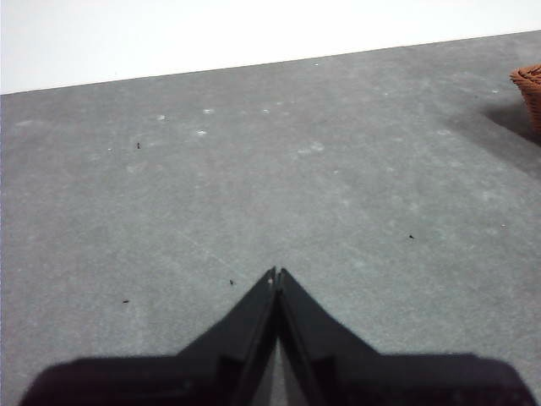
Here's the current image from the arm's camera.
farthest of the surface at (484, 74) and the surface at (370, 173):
the surface at (484, 74)
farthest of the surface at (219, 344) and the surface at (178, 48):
the surface at (178, 48)
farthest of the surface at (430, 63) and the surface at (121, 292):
the surface at (430, 63)
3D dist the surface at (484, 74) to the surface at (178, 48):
520 mm
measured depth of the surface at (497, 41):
790 mm
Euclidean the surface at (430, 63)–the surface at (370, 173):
406 mm
